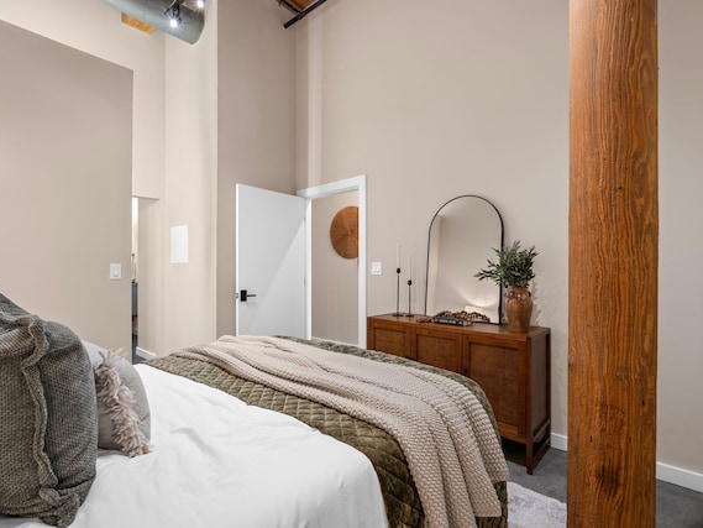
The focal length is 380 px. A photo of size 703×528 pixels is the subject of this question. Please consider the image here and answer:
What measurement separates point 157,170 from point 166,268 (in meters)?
1.14

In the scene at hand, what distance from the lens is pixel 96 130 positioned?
109 inches

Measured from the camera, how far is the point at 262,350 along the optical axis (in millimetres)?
1857

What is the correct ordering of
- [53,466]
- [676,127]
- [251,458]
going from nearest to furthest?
[53,466] → [251,458] → [676,127]

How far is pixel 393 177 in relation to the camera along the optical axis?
345 centimetres

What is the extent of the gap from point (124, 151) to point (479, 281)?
291 centimetres

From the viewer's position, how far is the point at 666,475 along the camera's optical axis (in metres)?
2.15

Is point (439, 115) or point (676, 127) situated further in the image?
point (439, 115)

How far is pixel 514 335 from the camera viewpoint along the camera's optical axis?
226cm

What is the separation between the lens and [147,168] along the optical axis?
13.9ft

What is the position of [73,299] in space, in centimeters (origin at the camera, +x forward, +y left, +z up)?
(263, 196, -25)

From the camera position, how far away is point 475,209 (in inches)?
115

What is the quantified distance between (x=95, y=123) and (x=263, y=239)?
1.69 m

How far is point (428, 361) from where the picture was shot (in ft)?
8.64

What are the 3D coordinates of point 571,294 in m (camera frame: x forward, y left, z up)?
(1.12, -0.65, -0.09)

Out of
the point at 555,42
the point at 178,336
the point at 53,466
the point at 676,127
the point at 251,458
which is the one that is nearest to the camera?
the point at 53,466

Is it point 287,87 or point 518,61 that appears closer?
point 518,61

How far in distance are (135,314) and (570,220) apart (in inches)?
226

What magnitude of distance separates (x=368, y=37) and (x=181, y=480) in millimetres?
3939

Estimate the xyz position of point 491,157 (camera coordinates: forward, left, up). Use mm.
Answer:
(2862, -1057, 806)

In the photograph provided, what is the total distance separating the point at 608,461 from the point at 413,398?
563mm

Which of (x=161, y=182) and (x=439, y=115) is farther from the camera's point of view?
(x=161, y=182)

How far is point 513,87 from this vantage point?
276 centimetres
